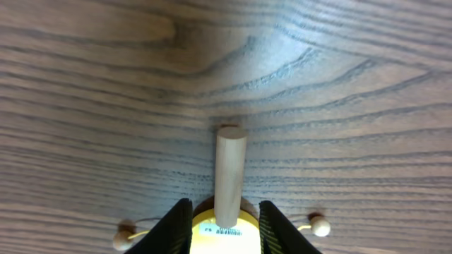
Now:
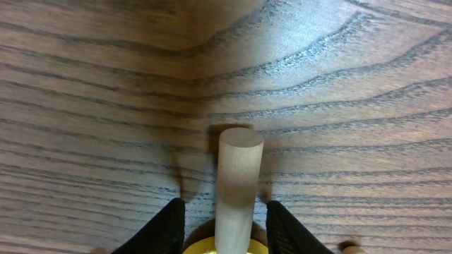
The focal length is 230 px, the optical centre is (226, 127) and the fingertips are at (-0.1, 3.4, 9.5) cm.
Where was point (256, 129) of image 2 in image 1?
[243, 128]
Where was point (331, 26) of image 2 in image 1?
[292, 57]
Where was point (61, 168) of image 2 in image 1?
[102, 157]
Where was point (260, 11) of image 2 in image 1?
[243, 48]
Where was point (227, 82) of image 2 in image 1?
[222, 95]
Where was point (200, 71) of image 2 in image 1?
[203, 87]
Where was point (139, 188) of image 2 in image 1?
[158, 172]
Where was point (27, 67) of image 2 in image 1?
[85, 86]
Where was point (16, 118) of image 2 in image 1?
[73, 121]
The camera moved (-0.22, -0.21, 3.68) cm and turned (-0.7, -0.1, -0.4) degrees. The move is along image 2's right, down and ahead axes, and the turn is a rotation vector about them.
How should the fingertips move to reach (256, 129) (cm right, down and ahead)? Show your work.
Same point in image 1: (243, 128)
Lens distortion: small
With the camera's turn undone = (243, 128) rotated by (0.7, 0.1, 0.4) degrees = (243, 125)
Disparity in x = 243 - 256 = -13 px
Pixels from centre = 243 - 226 = 17 px
Depth = (focal length * move right - pixels from centre * move ahead) / disparity = (230 * (-0.22) - 17 * 3.68) / (-13) = (-50.6 - 62.56) / (-13) = -113.16 / (-13) = 8.7 cm
Right of the camera = (x - centre x) * depth / focal length = (256 - 226) * 8.7 / 230 = 1.1 cm
Down from the camera = (y - centre y) * depth / focal length = (129 - 127) * 8.7 / 230 = 0.1 cm
From the fingertips = (right, down, depth) - fingertips = (1.1, 0.1, 8.7) - (-0.1, 3.4, 9.5) = (1.2, -3.3, -0.8) cm
Is that point where the fingertips would close? no
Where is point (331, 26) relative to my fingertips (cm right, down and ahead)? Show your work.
Same point in image 1: (292, 57)
Lens distortion: small
With the camera's turn undone = (292, 57) rotated by (0.7, 0.1, 0.4) degrees = (293, 54)
Disparity in x = 293 - 331 = -38 px
Pixels from centre = 293 - 226 = 67 px
Depth = (focal length * move right - pixels from centre * move ahead) / disparity = (230 * (-0.22) - 67 * 3.68) / (-38) = (-50.6 - 246.56) / (-38) = -297.16 / (-38) = 7.8 cm
Right of the camera = (x - centre x) * depth / focal length = (331 - 226) * 7.8 / 230 = 3.6 cm
Down from the camera = (y - centre y) * depth / focal length = (26 - 127) * 7.8 / 230 = -3.4 cm
From the fingertips = (right, down, depth) - fingertips = (3.6, -3.4, 7.8) - (-0.1, 3.4, 9.5) = (3.7, -6.8, -1.7) cm
Is that point where the fingertips would close? no
